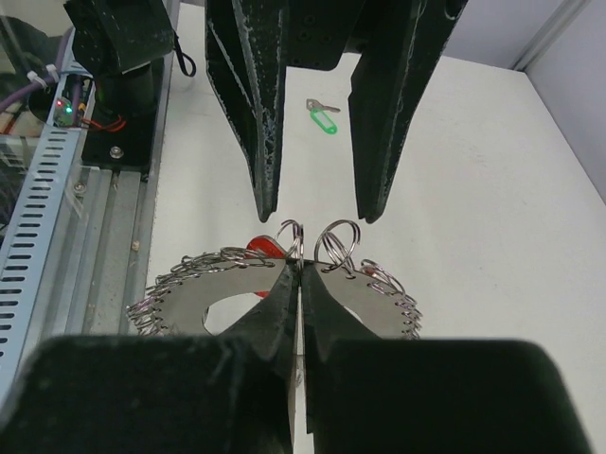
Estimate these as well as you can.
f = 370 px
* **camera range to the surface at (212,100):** 19.5 inches
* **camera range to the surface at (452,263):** 18.2 inches
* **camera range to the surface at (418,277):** 17.3 inches
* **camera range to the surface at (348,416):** 1.3 inches
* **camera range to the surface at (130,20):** 13.2 inches
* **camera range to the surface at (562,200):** 23.0 inches
